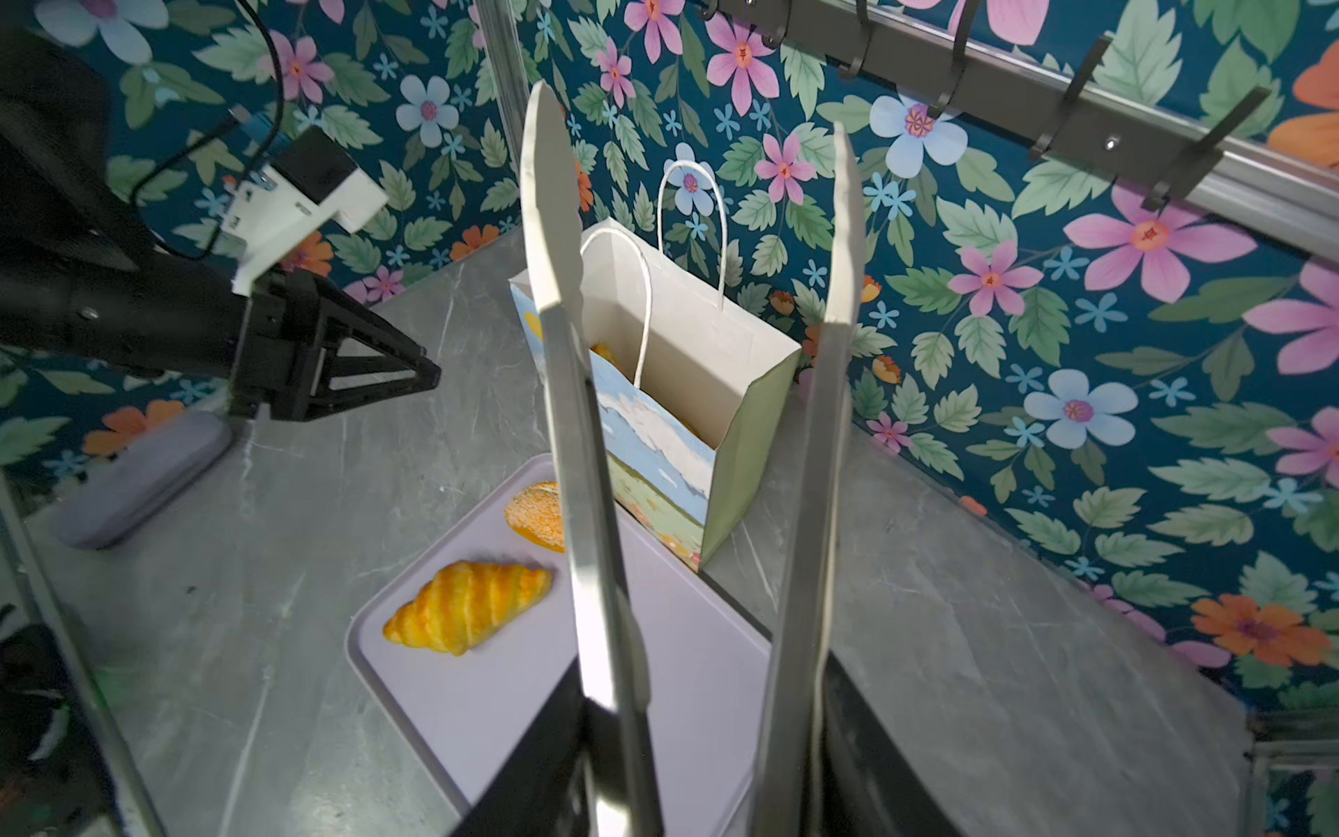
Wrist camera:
Question: Where along the depth axis is the lilac tray seen at (x=462, y=704), counting from the camera? No need to be exact.
Answer: 17 inches

Question: I'm curious how wide the ridged croissant seen at (x=471, y=597) is. No need to be exact.
Answer: 3 inches

Question: Compute the depth of the ridged croissant seen at (x=471, y=597) in camera coordinates. No need to be exact.
Answer: 18 inches

Question: How far is the ridged croissant seen at (x=471, y=597) from the lilac tray seen at (x=462, y=704)? No need to be exact.
Answer: 4 inches

